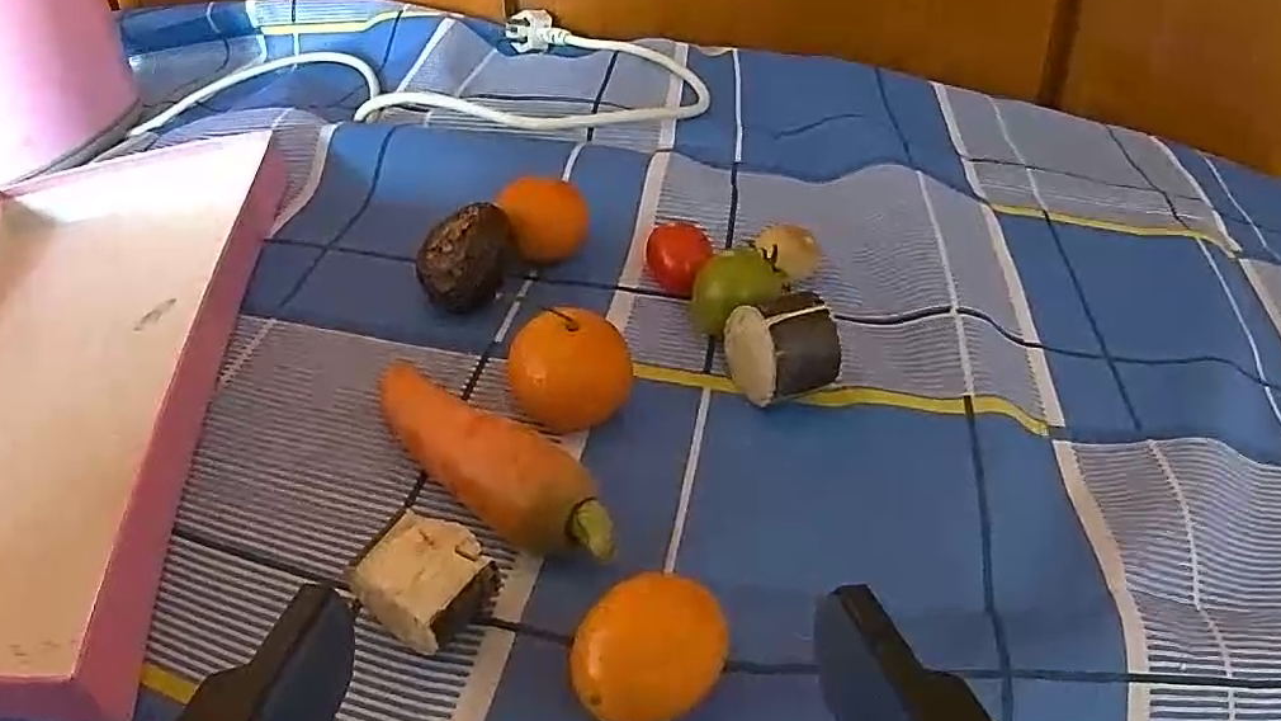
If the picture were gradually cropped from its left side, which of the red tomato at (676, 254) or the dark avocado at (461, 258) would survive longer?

The red tomato.

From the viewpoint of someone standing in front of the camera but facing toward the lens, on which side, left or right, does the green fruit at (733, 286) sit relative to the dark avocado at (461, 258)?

Left.

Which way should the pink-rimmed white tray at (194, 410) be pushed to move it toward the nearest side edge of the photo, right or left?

Left.

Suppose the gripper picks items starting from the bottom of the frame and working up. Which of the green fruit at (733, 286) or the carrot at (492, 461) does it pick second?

The green fruit.

